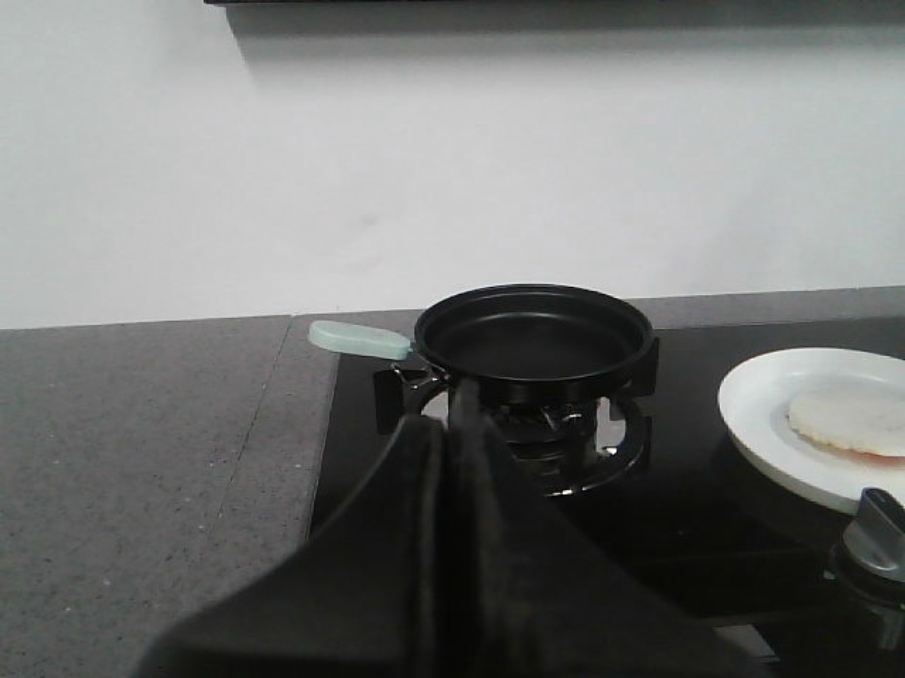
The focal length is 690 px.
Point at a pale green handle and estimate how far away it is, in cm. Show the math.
Position in the image: (341, 338)
Edges: (308, 332), (410, 348)
Size in pixels = √((410 − 308)² + (348 − 332)²) = 103 px
Physical size ≈ 6.4 cm
Distance = focal length × physical size ÷ size in pixels = 690 × 6.4 ÷ 103 = 42.9 cm
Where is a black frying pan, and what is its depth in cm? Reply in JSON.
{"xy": [539, 345], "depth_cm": 54.2}
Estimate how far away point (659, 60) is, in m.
0.694
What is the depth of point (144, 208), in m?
0.710
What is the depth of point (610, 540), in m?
0.411
